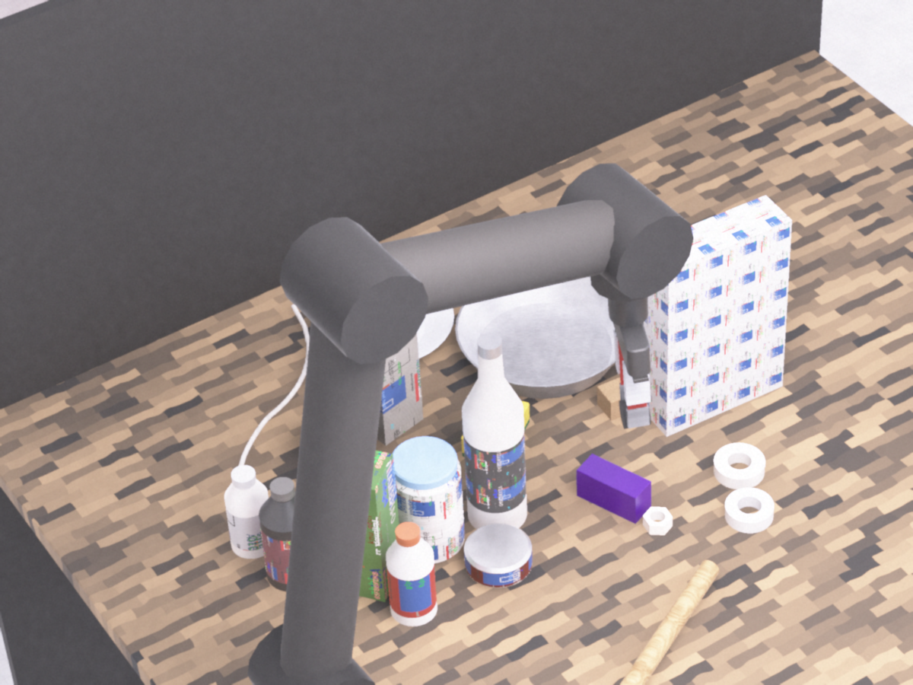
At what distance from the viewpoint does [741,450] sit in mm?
3448

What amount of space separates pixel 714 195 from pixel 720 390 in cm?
45.8

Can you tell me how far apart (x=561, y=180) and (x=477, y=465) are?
0.72 metres

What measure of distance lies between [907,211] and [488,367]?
2.895 feet

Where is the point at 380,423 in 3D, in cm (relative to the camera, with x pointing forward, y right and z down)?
(348.7, -10.1, 10.7)

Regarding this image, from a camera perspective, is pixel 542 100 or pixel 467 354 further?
pixel 542 100

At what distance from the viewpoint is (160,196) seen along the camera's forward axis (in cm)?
353.2

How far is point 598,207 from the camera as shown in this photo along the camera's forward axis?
2.89m

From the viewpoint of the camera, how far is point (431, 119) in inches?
146.90

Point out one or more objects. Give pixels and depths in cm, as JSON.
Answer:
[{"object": "bottle", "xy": [494, 443], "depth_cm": 326.9}]

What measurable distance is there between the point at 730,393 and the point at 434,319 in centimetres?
43.7

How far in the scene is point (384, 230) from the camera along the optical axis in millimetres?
3808

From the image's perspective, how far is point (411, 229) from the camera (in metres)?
3.83

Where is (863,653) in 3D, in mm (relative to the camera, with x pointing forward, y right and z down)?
(3211, 492, 376)

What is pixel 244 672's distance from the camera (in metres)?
3.23

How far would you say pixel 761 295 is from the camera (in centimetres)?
342.2

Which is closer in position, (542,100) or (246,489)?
(246,489)

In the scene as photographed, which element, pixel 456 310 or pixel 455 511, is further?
pixel 456 310
